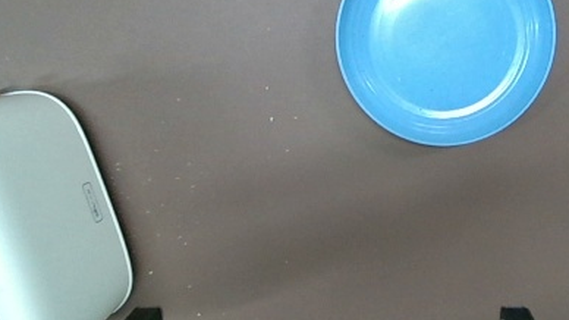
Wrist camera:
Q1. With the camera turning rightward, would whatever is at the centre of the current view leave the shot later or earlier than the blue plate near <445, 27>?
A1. Earlier.

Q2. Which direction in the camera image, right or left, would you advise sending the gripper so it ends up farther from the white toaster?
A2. Right.

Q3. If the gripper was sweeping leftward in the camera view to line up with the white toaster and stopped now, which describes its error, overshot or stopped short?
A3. Stopped short.

